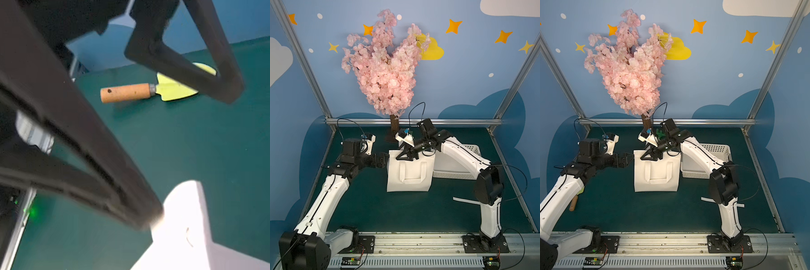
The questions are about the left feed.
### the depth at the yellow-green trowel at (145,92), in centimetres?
Its depth is about 52.7 cm.

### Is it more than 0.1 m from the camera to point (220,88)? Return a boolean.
true

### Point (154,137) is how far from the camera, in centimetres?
48.0 cm or so.

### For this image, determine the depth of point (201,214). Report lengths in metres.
Estimated at 0.108 m.

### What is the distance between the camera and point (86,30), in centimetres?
Maybe 14.6 cm.

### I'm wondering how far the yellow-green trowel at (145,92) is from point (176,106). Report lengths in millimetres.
It comes to 58 mm.

